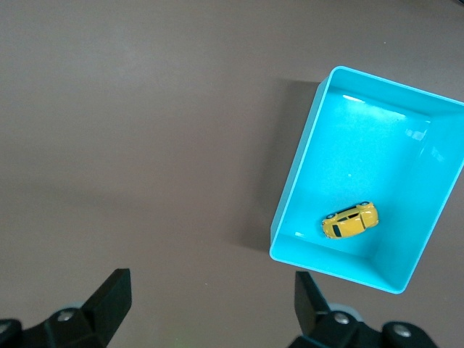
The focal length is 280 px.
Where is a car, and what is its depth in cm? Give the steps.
Pixel: (350, 221)
Endpoints: (324, 231), (377, 211)
Apparent span = √((377 - 324)² + (231 - 211)²) = 57 px
Actual span ≈ 10.5 cm
Distance from the camera = focal length · actual span / apparent span = 280 · 10.5 / 57 = 51.6 cm
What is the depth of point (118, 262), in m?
0.595
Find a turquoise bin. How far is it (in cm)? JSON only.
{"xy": [382, 141], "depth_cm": 52.5}
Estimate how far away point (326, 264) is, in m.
0.500
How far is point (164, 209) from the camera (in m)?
0.569
